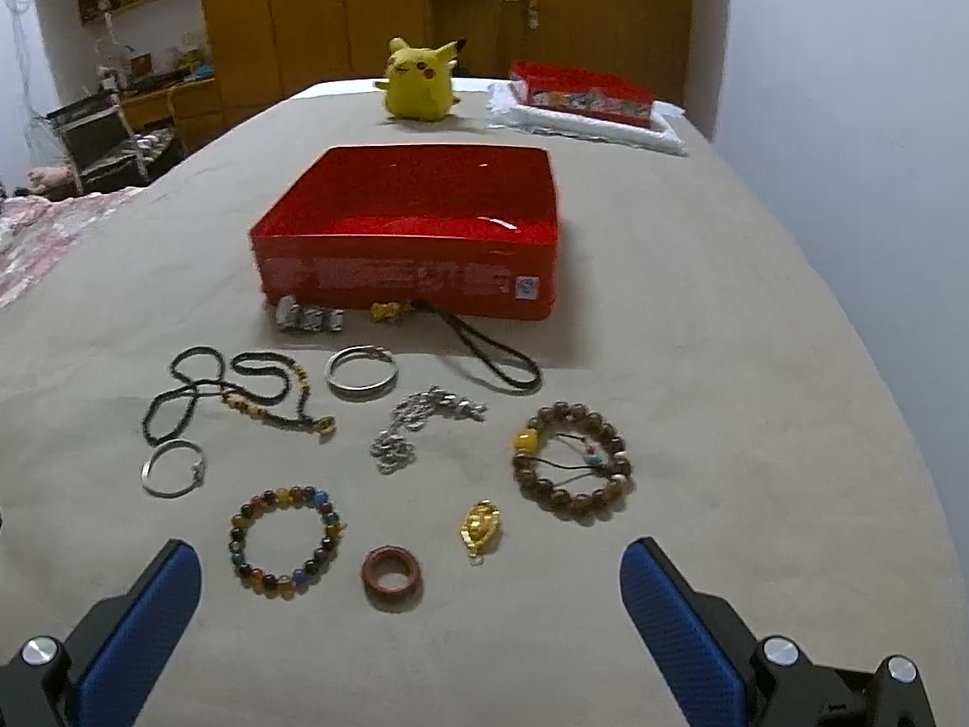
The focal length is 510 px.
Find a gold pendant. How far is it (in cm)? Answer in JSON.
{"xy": [481, 525], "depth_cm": 25.8}
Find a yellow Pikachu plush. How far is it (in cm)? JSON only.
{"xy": [416, 84], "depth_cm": 75.0}
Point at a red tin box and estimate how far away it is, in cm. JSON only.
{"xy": [448, 222], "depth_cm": 51.1}
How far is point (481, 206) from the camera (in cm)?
53.0
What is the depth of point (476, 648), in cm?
21.8
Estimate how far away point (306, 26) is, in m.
1.838
